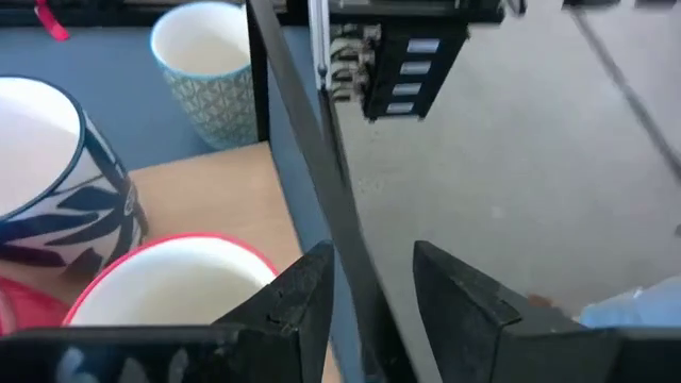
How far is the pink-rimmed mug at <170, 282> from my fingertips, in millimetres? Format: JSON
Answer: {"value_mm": 91}
